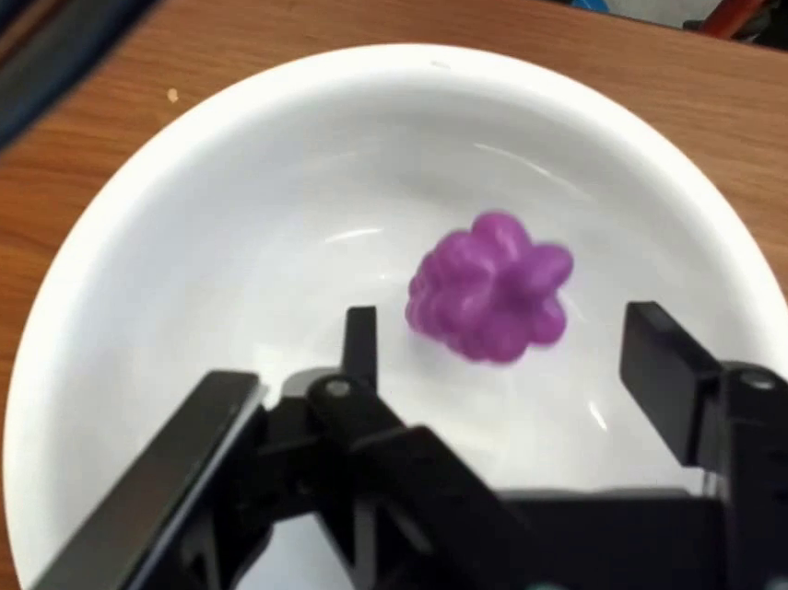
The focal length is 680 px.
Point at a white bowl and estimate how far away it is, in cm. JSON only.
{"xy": [275, 212], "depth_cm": 22.1}
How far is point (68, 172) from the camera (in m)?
0.259
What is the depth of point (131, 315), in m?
0.204
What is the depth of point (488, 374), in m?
0.243
